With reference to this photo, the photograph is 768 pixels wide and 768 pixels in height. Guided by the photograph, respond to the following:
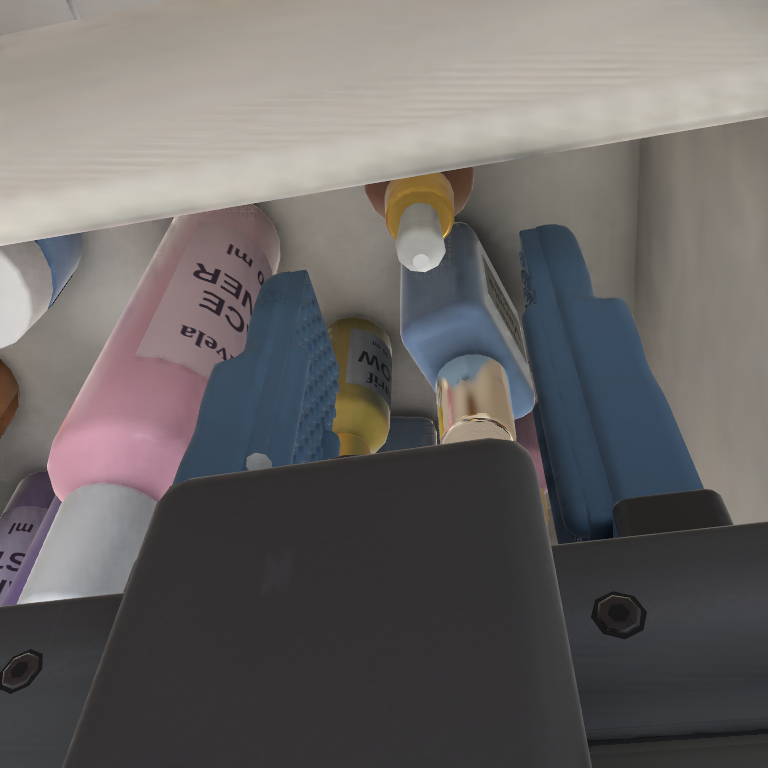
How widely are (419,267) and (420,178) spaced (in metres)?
0.03

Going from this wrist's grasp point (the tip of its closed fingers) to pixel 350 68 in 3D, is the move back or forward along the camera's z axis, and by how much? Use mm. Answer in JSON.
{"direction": "back", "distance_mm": 24}

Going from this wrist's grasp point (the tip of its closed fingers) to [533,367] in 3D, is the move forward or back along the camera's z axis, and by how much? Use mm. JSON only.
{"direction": "back", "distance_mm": 43}

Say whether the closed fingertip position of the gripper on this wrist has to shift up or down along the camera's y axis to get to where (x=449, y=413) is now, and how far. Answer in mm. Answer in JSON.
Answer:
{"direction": "down", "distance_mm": 26}

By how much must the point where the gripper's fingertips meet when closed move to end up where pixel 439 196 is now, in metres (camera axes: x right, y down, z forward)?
(0.006, -0.030, 0.024)

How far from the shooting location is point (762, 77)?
0.10m

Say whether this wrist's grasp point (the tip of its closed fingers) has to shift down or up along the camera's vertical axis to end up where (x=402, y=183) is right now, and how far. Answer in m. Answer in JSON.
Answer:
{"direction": "up", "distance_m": 0.034}

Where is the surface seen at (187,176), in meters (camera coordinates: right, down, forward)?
(-0.030, -0.032, 0.110)

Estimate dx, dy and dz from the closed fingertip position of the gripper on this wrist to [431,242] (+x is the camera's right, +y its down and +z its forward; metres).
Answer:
(0.003, -0.016, 0.012)

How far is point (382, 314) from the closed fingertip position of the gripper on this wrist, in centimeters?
14.0

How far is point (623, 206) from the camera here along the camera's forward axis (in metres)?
0.26

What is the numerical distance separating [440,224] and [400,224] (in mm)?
12

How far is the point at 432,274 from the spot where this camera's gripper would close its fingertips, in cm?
8.9

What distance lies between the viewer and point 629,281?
0.929ft

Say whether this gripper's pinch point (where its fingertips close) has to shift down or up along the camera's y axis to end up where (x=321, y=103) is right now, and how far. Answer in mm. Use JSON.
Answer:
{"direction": "up", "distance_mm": 29}

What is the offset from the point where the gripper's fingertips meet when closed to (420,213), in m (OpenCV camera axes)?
(0.001, -0.025, 0.020)

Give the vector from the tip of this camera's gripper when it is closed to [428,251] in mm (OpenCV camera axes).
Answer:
(2, -14, 12)

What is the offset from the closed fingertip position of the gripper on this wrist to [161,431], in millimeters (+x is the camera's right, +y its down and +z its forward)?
(-61, 29, 13)

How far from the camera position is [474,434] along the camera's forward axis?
211mm
